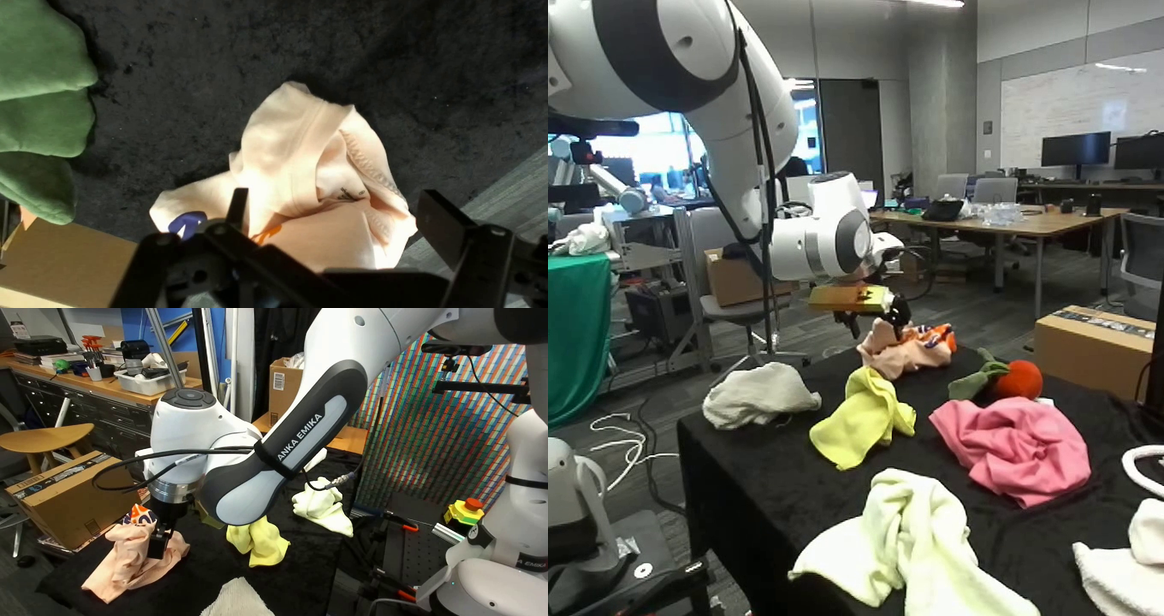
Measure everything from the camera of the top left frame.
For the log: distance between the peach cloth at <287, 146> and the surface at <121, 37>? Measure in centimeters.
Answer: 13.0 cm
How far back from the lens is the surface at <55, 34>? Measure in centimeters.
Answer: 19.1 cm
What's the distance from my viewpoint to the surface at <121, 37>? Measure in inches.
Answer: 8.1 in
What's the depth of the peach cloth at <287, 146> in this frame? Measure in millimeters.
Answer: 197 mm
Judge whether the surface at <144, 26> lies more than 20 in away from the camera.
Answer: no
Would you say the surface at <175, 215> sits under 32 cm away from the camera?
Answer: yes
